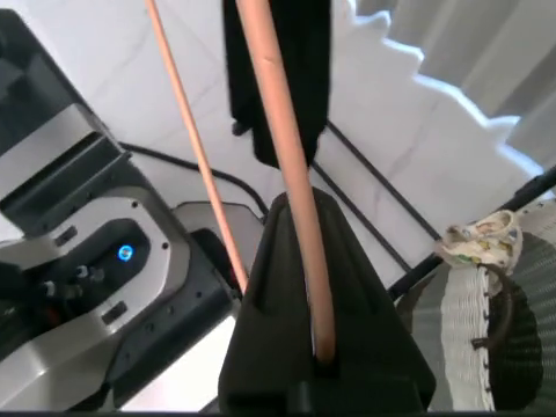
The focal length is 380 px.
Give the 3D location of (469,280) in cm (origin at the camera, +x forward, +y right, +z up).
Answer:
(67.3, 34.3, -13.0)

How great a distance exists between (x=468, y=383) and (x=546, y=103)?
0.79 metres

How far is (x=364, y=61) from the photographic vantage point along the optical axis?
140.0 cm

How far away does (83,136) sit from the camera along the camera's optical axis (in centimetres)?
42.9

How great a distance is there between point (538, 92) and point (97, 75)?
4.669 ft

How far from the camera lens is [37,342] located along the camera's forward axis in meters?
0.31

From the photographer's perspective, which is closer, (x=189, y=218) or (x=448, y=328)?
(x=448, y=328)

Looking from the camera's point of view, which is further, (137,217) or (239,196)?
(239,196)

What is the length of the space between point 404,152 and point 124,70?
1.05 m

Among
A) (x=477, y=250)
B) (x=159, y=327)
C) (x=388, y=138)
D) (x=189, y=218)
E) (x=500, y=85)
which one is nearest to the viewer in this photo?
(x=159, y=327)

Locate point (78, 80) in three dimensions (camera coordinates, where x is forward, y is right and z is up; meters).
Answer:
(1.329, -0.727, 0.466)

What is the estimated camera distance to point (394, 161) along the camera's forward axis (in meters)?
1.26

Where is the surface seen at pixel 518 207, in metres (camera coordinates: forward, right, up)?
(0.714, 0.457, 0.001)

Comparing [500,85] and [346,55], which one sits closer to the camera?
[500,85]

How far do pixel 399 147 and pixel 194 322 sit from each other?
1.08m

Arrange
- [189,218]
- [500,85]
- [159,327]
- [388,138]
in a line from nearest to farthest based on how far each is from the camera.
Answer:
[159,327], [189,218], [500,85], [388,138]

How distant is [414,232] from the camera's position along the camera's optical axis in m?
1.17

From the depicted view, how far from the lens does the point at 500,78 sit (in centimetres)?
107.6

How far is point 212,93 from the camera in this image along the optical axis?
4.393ft

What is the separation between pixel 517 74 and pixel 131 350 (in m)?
1.16

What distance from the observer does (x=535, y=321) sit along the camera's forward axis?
91.2 cm

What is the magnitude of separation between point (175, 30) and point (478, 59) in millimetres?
1081

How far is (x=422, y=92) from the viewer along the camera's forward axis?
133.9 cm
